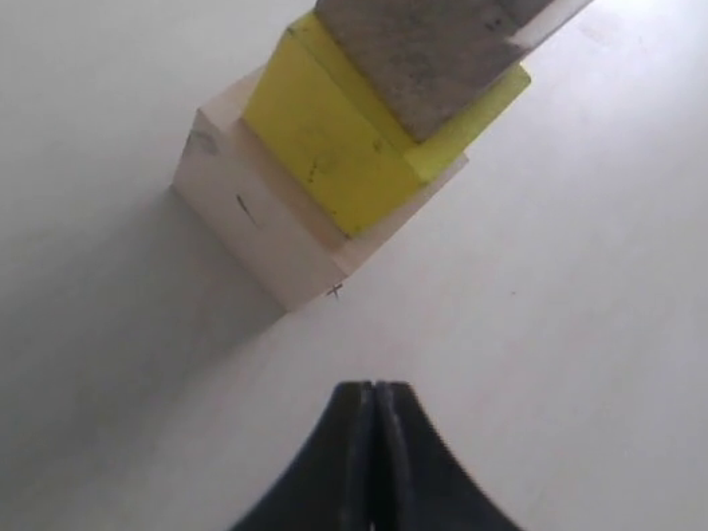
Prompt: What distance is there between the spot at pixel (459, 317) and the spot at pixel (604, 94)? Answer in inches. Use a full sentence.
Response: The spot at pixel (459, 317) and the spot at pixel (604, 94) are 7.6 inches apart.

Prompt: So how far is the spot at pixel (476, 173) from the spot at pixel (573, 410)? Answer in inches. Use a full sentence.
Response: The direct distance between the spot at pixel (476, 173) and the spot at pixel (573, 410) works out to 5.5 inches.

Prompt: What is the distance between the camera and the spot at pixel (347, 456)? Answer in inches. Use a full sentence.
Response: The z-distance from the camera to the spot at pixel (347, 456) is 3.5 inches.

